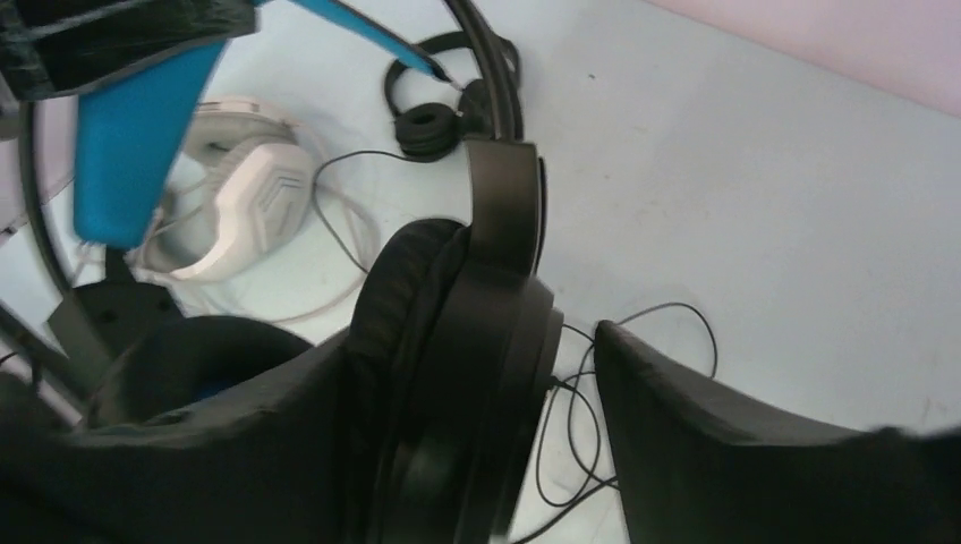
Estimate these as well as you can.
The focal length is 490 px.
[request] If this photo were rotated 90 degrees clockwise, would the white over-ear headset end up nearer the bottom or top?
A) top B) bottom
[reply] A
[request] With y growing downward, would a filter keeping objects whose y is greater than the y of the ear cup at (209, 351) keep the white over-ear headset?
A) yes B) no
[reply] B
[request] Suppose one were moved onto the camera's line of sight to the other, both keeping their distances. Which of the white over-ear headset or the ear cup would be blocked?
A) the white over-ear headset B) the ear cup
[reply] A
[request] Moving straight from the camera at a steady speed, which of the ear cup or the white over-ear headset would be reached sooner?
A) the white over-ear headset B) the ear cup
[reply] B
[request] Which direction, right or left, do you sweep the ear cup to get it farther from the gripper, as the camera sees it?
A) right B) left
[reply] B
